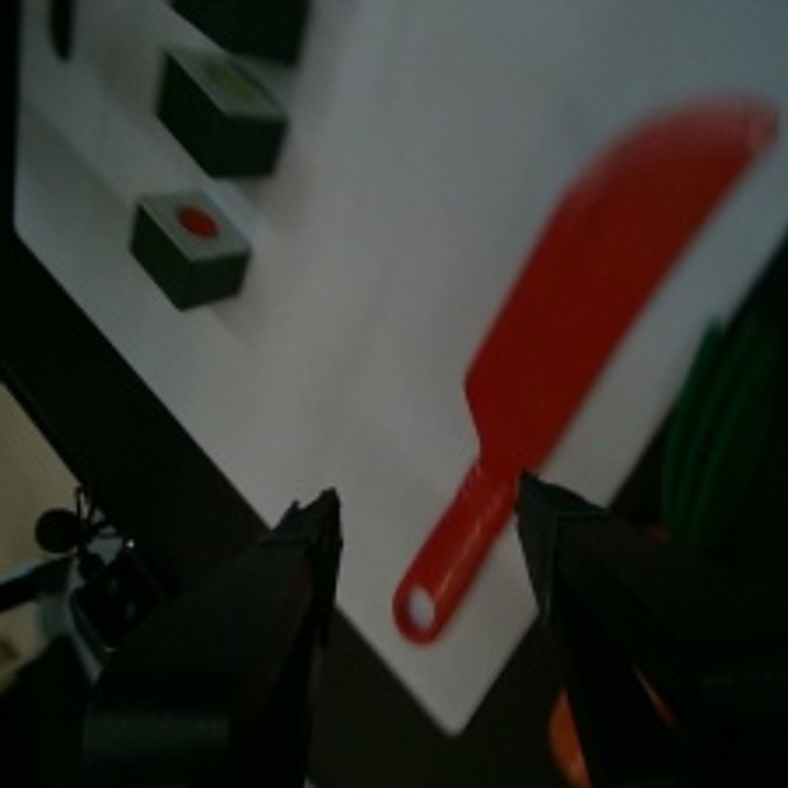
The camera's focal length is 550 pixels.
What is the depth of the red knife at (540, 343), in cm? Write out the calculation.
Physical size ≈ 4.1 cm
Edges: (498, 315), (594, 379)
Size in the image = sqrt((594 - 498)^2 + (379 - 315)^2) = 115 px
Depth = focal length * physical size / size in the image = 550 * 4.1 / 115 = 19.6 cm
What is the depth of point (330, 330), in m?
0.262
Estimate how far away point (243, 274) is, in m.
0.286
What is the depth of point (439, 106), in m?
0.218
